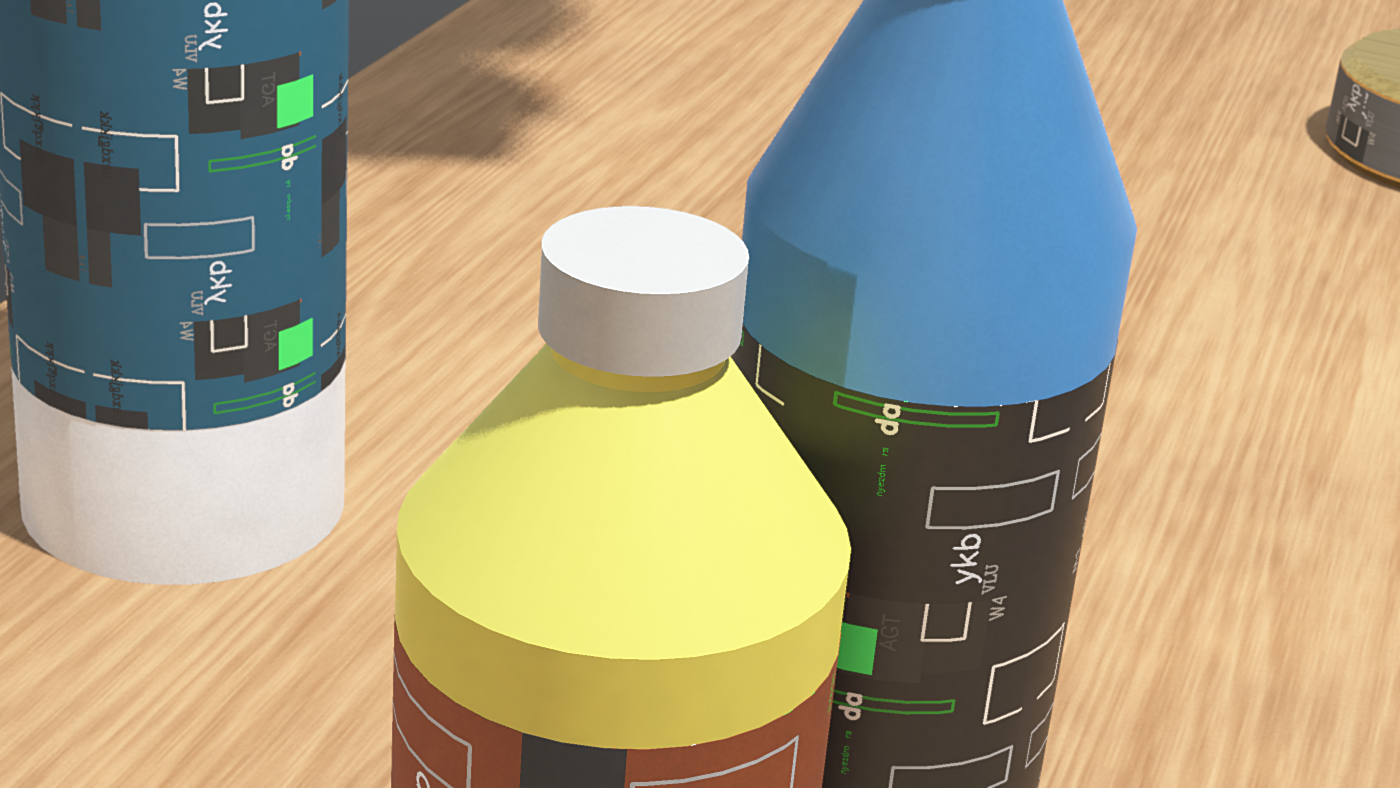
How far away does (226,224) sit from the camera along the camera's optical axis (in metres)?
0.505

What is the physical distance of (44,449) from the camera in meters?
0.537

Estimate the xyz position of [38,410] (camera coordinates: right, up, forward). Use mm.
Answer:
(-147, -4, 533)

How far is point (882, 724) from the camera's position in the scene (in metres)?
0.410

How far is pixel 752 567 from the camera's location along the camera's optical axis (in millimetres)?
346

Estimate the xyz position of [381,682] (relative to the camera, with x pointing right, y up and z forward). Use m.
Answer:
(-0.068, -0.062, 0.515)

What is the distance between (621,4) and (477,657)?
60.3 cm

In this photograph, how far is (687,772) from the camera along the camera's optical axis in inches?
13.76

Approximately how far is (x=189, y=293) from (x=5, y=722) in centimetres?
9.7

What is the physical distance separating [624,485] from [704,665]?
0.092 ft

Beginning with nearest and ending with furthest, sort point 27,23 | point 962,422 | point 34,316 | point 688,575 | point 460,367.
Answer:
1. point 688,575
2. point 962,422
3. point 27,23
4. point 34,316
5. point 460,367

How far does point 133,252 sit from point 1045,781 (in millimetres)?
221

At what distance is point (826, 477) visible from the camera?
0.393 meters

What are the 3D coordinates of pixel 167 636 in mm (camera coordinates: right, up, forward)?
(-116, -53, 524)

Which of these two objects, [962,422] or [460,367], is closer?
[962,422]

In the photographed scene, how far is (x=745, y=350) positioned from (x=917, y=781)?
0.082 metres

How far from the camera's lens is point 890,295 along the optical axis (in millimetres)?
374

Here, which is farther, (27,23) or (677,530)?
(27,23)

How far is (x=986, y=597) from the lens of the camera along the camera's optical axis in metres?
0.401

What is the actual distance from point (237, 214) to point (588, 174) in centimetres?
27.4

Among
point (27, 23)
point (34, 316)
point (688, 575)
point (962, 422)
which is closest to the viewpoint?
point (688, 575)

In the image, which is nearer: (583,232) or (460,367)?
(583,232)

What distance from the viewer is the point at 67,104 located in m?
0.491
